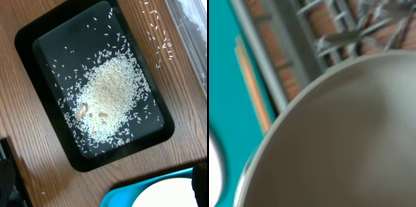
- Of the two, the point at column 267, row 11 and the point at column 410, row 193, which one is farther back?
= point at column 267, row 11
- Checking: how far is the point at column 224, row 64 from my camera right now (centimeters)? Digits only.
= 47.5
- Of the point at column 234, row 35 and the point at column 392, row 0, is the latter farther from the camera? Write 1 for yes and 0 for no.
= 0
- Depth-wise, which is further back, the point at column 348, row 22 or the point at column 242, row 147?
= point at column 242, row 147
